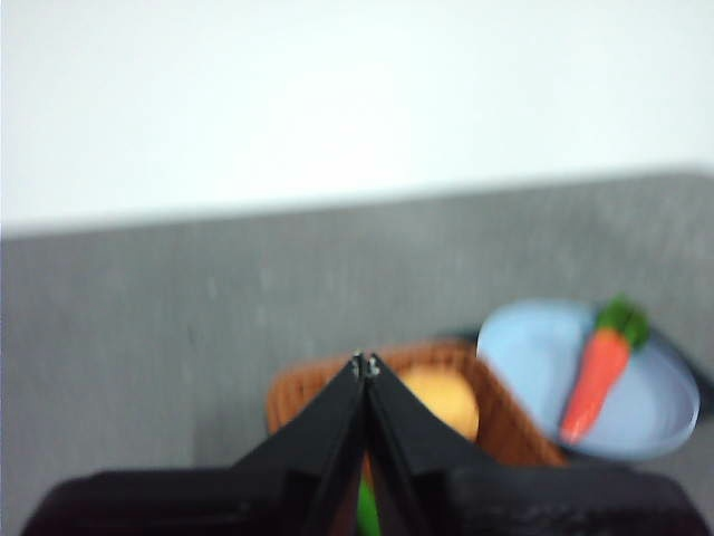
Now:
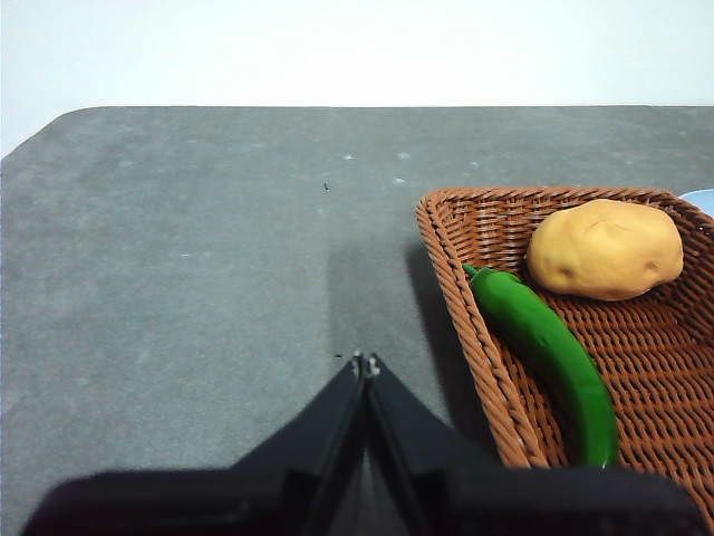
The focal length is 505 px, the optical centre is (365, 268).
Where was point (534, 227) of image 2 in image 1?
hidden
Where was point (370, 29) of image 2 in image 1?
[225, 148]
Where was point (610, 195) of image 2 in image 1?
[425, 360]
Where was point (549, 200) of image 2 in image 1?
hidden
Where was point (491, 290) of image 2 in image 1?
hidden
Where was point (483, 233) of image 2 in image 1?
hidden
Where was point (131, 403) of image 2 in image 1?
out of view
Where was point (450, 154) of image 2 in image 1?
[307, 274]
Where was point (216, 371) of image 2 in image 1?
out of view
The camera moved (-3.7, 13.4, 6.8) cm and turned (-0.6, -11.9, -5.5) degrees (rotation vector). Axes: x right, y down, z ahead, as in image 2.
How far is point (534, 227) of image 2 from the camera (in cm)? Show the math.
Same point in image 1: hidden, so can't triangulate
Estimated depth ≈ 36.5 cm
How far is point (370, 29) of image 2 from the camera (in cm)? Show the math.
Same point in image 1: (225, 148)
Lens distortion: small
Without the rotation = (225, 148) rotated by (0.6, 11.9, 5.5) degrees = (345, 139)
Disparity in y = 139 - 29 = 110 px
Pixels from centre = 139 - 268 = -129 px
Depth = (focal length × move down - pixels from centre × move ahead) / disparity = (505 × 13.4 - (-129) × 6.8) / 110 = (6767 - (-877.2)) / 110 = 7644.2 / 110 = 69.5 cm
